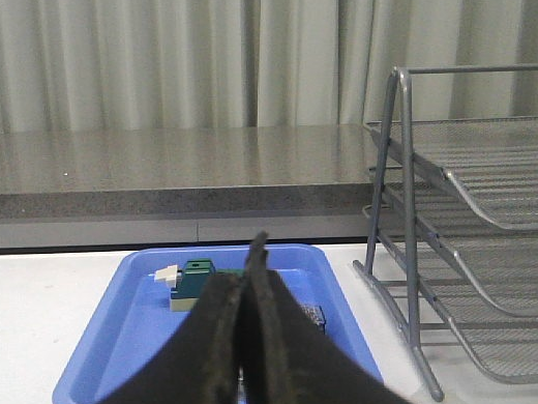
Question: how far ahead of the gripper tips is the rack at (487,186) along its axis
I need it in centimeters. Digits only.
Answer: 35.1

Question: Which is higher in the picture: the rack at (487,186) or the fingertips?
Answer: the rack at (487,186)

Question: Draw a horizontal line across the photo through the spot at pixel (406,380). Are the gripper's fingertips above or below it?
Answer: above

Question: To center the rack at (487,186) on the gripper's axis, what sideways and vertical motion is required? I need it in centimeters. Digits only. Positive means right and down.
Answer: 23.5, 9.4

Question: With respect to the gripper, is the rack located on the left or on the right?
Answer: right

